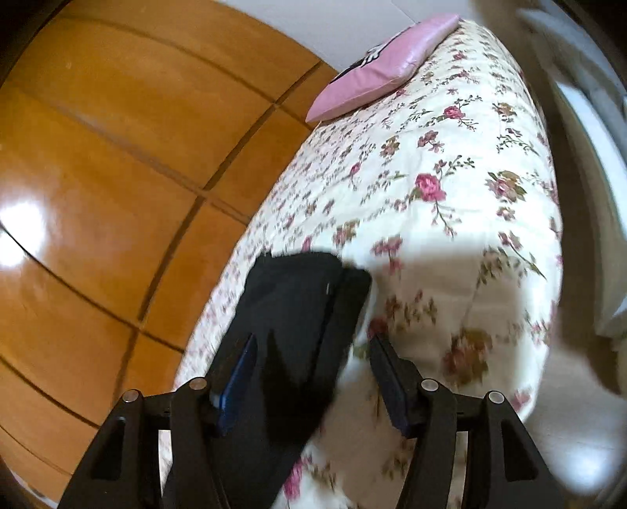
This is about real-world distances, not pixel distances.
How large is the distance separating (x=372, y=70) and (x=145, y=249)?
611mm

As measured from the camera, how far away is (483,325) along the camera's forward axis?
0.08 meters

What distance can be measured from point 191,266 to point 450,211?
57.1 cm

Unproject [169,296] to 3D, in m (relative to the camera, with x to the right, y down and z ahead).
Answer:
(-0.353, 0.061, 0.517)

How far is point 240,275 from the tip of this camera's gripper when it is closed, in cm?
25.9

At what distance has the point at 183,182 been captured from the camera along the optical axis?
1.679 feet

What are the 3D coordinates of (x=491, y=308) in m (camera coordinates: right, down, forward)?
(0.072, 0.015, 0.076)

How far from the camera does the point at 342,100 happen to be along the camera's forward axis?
1.231 ft

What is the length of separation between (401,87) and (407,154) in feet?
0.71

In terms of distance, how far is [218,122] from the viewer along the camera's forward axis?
53.4 cm

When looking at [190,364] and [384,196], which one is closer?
[384,196]

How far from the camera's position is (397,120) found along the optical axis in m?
0.21

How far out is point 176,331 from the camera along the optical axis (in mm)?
527

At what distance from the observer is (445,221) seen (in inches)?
4.35

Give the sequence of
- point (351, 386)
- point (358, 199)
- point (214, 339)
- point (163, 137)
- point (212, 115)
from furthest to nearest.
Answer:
1. point (212, 115)
2. point (163, 137)
3. point (214, 339)
4. point (358, 199)
5. point (351, 386)

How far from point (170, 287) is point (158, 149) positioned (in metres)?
0.36

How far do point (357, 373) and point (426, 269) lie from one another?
61 millimetres

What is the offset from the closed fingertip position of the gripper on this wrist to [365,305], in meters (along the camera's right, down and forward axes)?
(0.028, -0.018, 0.000)

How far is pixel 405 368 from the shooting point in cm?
8.2

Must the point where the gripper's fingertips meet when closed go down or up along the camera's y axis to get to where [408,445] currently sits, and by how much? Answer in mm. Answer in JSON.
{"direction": "down", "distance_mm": 32}

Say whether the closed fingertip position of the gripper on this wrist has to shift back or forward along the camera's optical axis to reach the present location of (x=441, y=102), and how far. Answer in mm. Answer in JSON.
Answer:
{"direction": "forward", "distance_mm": 37}

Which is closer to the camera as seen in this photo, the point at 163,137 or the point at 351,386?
the point at 351,386

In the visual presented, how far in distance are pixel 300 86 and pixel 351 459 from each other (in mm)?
917

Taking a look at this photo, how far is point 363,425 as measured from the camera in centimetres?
9.2

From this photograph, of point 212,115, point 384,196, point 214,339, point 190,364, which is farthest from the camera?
point 212,115

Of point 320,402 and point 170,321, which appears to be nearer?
point 320,402

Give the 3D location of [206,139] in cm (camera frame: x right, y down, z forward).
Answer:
(-28.2, -35.1, 52.6)
